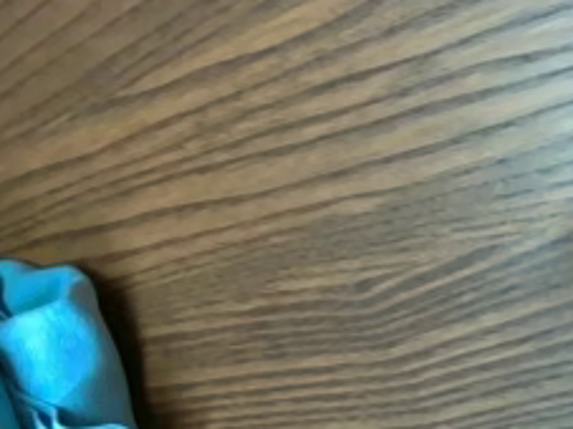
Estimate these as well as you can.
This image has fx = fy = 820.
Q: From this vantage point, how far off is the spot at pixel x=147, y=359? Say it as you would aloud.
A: Twenty-six centimetres
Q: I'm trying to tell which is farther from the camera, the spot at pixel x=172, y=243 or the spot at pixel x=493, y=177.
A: The spot at pixel x=172, y=243
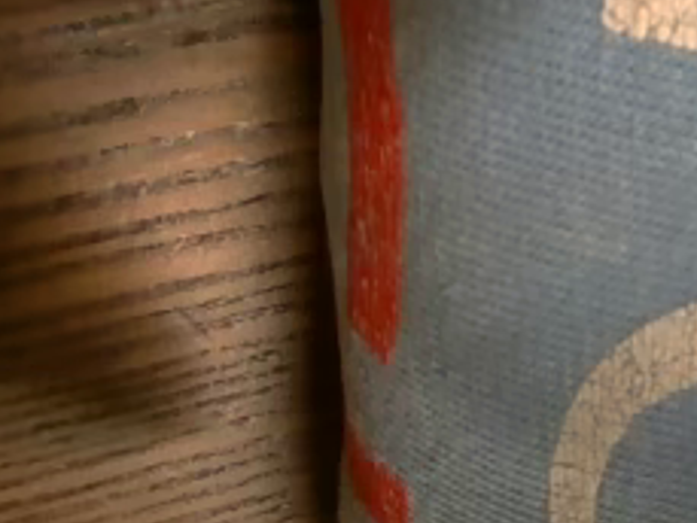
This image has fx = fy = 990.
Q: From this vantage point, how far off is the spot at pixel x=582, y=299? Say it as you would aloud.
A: Eight centimetres
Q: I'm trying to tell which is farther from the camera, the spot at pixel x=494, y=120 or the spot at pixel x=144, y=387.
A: The spot at pixel x=144, y=387
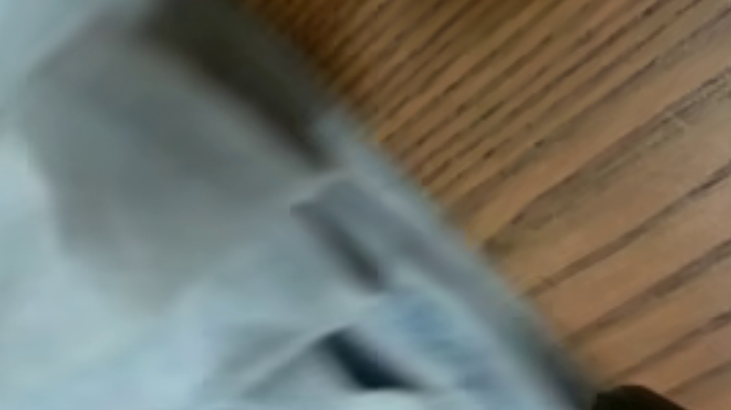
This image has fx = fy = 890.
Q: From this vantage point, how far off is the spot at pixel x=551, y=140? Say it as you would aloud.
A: Fifteen centimetres
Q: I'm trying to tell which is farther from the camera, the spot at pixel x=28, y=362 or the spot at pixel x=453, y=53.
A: The spot at pixel x=28, y=362
